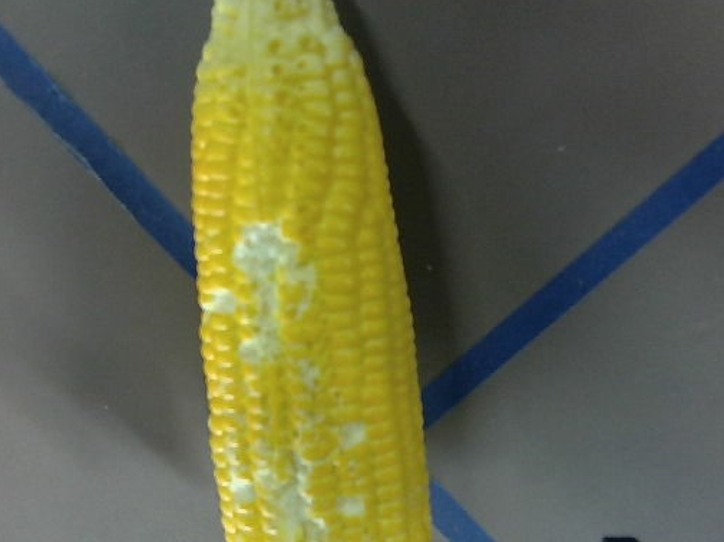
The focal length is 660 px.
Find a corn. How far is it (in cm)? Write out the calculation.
Pixel: (306, 329)
Edges: (201, 326), (410, 307)
Apparent size = sqrt((410 - 201)^2 + (326 - 307)^2) = 210 px
Actual size: about 4.6 cm
Distance = focal length * actual size / apparent size = 660 * 4.6 / 210 = 14.5 cm
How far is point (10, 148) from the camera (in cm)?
17.0
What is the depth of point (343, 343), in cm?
13.8
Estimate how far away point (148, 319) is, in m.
0.18
